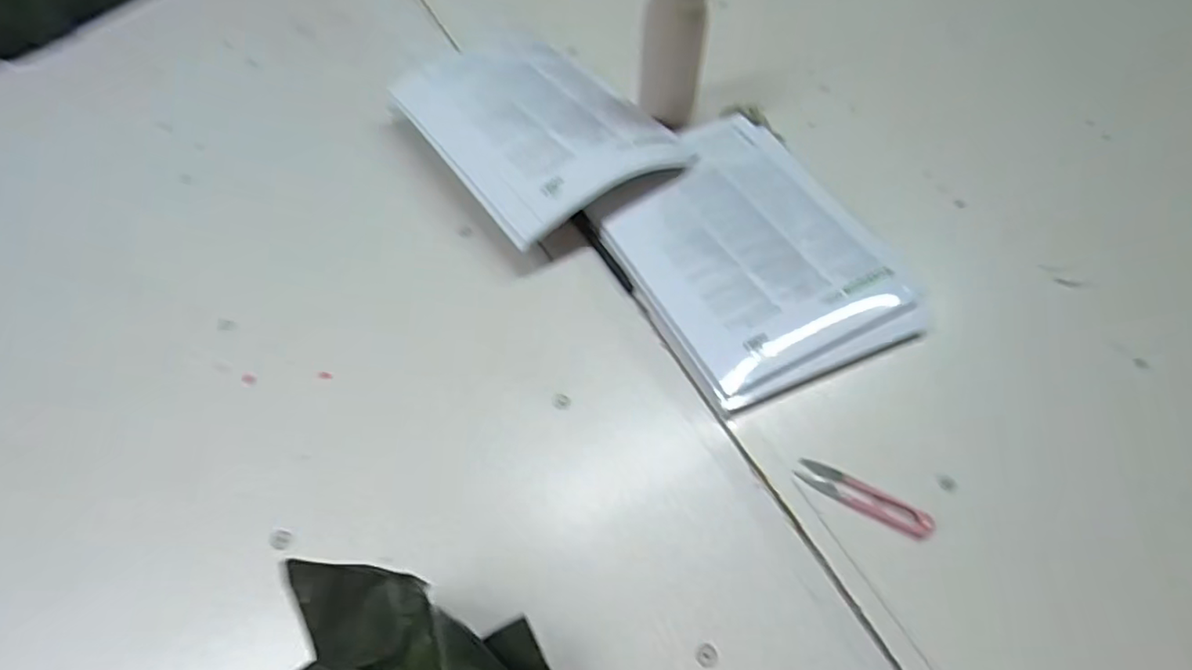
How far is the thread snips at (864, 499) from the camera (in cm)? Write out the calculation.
Opposite edges: (798, 467), (933, 534)
Actual size ≈ 11.8 cm
Size in pixels = √((933 - 798)² + (534 - 467)²) = 151 px
Focal length ≈ 620 px
Distance = focal length · actual size / size in pixels = 620 · 11.8 / 151 = 48.5 cm
